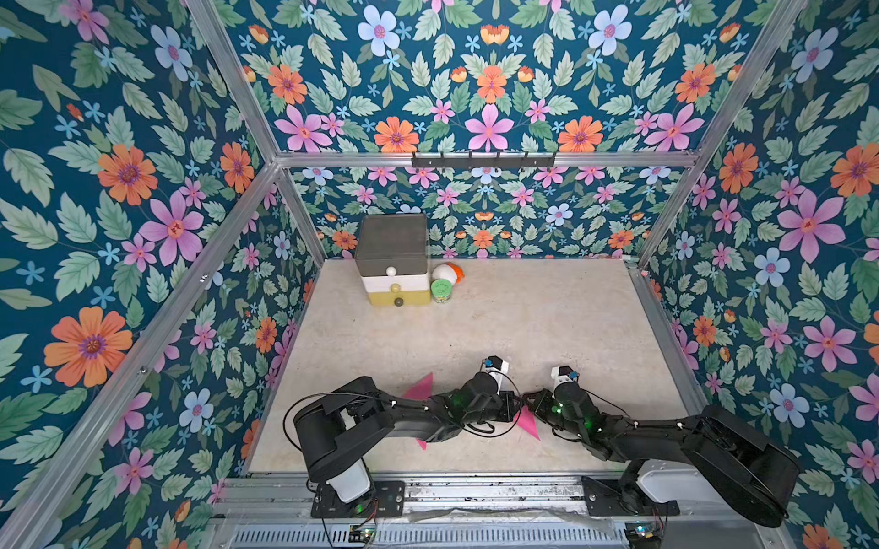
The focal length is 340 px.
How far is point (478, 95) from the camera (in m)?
0.829
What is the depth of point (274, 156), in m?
0.927
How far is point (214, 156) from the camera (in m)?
0.747
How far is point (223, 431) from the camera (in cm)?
78.5
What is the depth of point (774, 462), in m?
0.446
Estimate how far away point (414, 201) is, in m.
1.077
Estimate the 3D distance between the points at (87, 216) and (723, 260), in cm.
131.1
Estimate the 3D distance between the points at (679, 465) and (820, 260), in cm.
49.5
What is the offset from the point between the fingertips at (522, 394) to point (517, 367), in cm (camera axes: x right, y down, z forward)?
-0.2, -5.6, 7.2
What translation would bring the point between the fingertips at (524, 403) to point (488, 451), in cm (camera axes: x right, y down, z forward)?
-9.1, 11.3, -1.4
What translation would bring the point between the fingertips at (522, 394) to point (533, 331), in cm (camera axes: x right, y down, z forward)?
5.9, -14.9, 15.2
